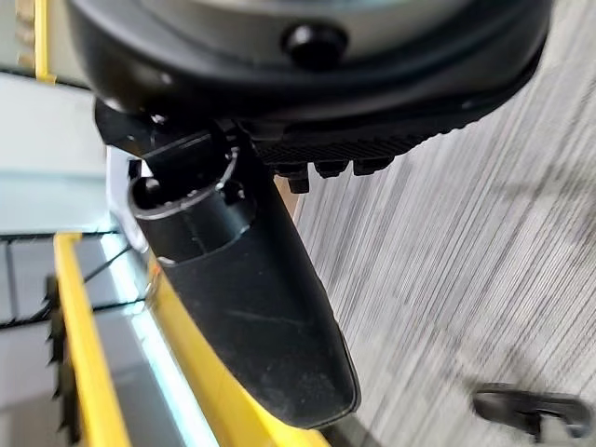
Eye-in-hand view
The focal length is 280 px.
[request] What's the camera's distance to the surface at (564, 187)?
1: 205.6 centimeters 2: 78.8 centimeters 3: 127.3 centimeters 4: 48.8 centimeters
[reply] 4
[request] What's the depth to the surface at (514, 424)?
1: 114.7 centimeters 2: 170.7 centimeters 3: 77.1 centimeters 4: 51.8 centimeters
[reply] 4
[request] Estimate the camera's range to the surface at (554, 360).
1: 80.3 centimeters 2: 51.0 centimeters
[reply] 2
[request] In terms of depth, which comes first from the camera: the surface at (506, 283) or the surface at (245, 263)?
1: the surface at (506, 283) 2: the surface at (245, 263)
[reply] 2
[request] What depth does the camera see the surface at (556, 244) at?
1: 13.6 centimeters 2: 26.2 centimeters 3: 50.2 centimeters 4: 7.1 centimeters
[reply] 3
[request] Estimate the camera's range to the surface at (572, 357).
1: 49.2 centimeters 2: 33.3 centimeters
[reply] 1
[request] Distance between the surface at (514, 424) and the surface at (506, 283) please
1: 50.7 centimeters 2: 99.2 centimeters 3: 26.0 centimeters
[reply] 3
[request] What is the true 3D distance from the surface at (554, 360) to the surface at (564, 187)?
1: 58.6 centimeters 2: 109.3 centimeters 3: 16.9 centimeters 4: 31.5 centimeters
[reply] 4
